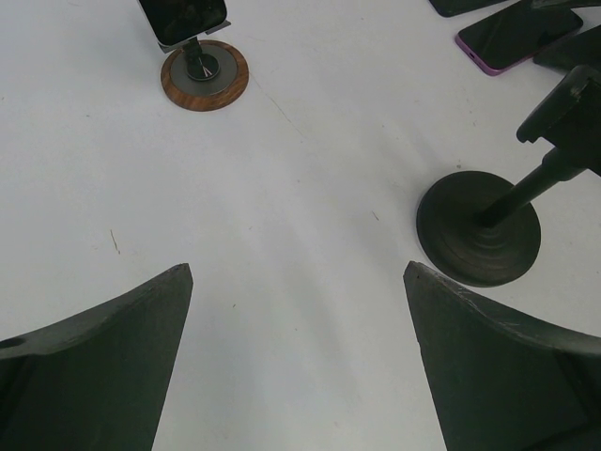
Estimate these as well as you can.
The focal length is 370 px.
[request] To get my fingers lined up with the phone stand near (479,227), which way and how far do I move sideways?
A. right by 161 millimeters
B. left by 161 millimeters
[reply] A.
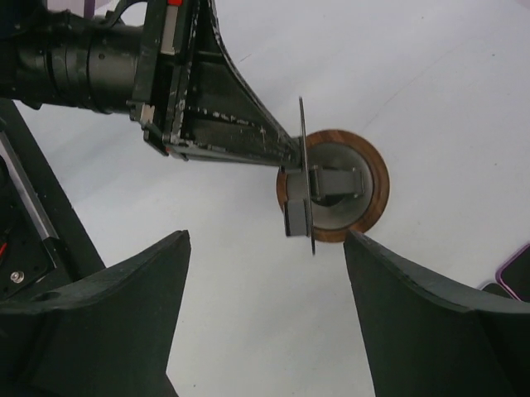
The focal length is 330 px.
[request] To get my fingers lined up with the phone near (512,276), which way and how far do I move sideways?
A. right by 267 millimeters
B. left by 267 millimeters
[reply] A.
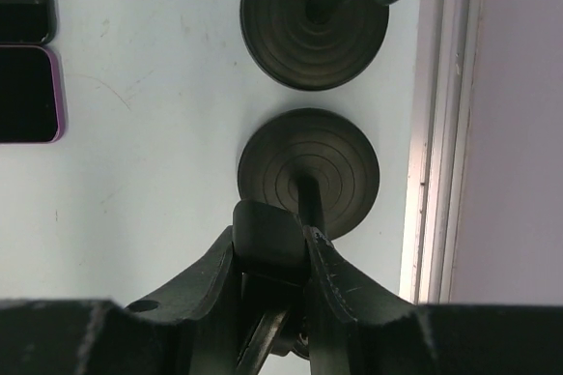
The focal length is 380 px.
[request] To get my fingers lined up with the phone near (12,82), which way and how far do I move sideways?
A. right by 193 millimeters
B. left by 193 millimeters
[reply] B.
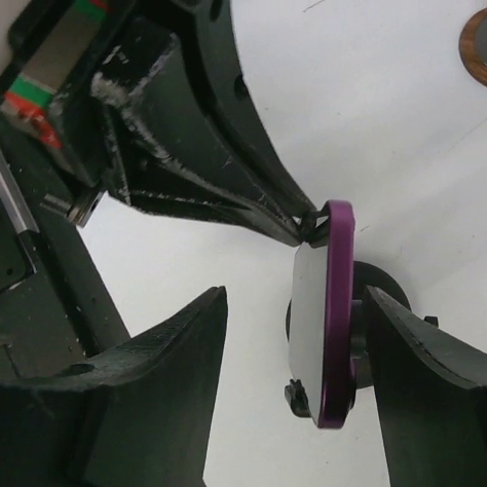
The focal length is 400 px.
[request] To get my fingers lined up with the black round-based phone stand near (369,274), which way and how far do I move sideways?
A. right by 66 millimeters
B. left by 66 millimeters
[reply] A.
